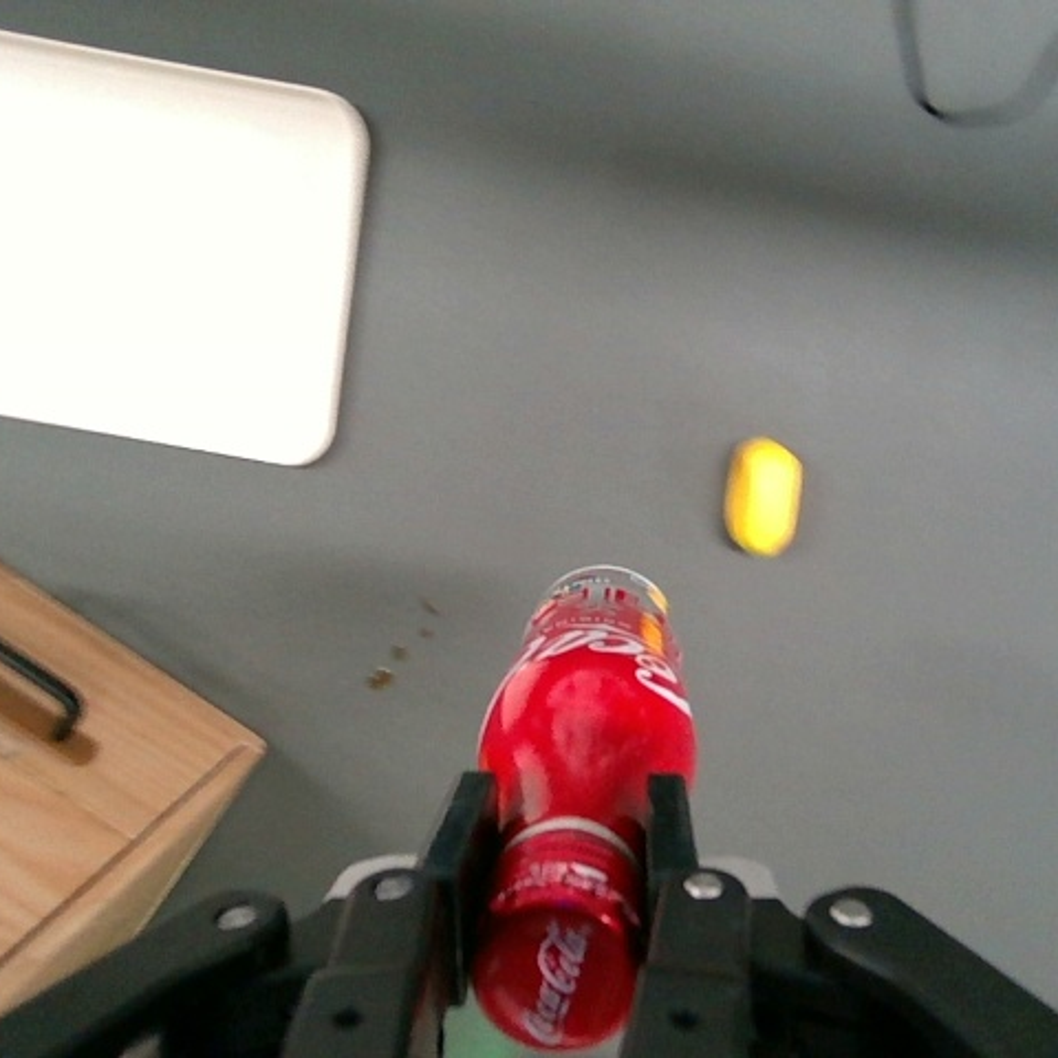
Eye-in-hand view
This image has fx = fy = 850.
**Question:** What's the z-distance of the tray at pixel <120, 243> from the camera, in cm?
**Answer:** 61.7 centimetres

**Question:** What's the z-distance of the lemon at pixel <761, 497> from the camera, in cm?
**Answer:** 60.0 centimetres

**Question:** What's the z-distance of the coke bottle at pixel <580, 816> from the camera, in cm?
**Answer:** 14.4 centimetres

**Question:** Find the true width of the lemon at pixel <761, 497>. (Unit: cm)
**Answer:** 5.8 centimetres

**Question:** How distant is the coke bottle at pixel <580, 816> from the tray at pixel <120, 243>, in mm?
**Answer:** 646 millimetres

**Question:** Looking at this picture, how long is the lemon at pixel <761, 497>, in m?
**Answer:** 0.084 metres

